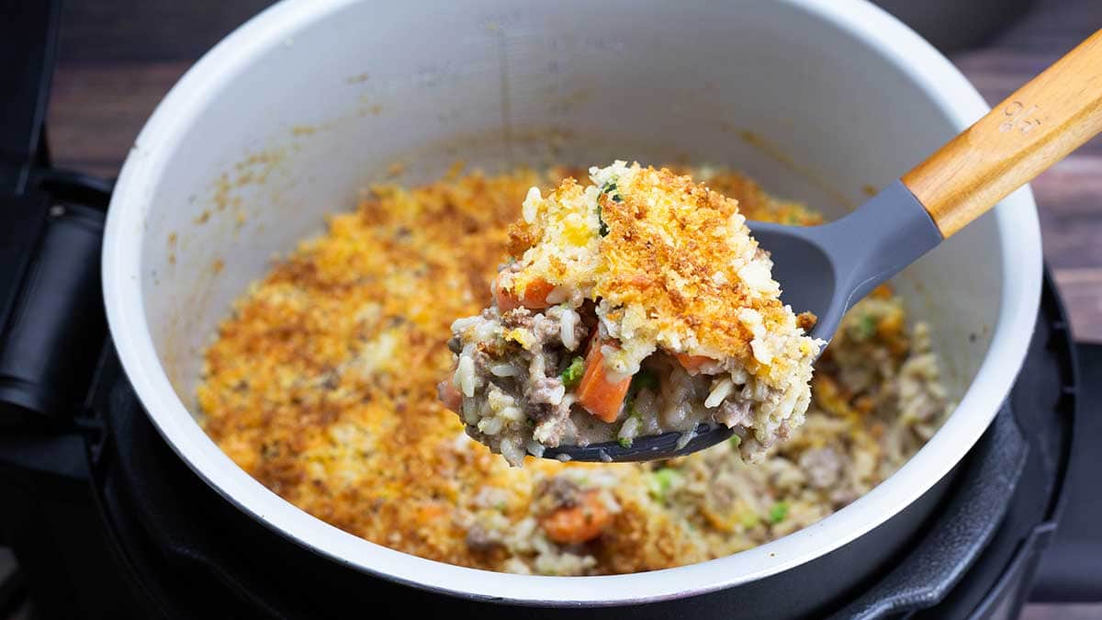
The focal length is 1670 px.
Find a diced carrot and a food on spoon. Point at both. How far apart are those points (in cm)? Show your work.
Diced carrot: pixel (601, 386), depth ≈ 37.5 cm
Food on spoon: pixel (632, 323), depth ≈ 36.5 cm
Offset across the image ≈ 1.6 cm
Depth offset = 37.5 − 36.5 = 1.0 cm
Distance = √(offset across the image² + depth offset²) = √(1.6² + 1.0²) = 1.9 cm
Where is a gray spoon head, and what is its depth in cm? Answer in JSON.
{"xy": [808, 287], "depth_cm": 42.3}
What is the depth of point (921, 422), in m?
0.496
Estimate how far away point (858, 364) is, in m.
0.520
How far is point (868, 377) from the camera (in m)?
0.516
